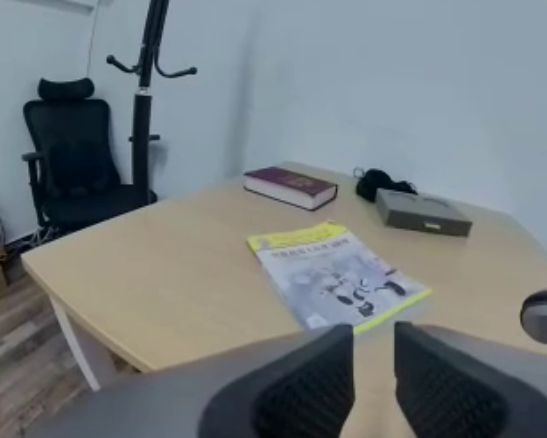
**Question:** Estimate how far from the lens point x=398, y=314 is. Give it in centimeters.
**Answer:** Approximately 31.3 cm.

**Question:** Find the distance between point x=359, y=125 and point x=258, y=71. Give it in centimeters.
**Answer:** About 50.8 cm.

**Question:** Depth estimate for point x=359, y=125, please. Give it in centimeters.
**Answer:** Roughly 98.1 cm.

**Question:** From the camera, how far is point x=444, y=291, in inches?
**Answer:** Depth: 14.6 in.

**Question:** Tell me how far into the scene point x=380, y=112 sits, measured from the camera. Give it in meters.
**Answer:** 0.927 m from the camera.

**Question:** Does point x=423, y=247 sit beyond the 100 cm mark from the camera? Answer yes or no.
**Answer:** No

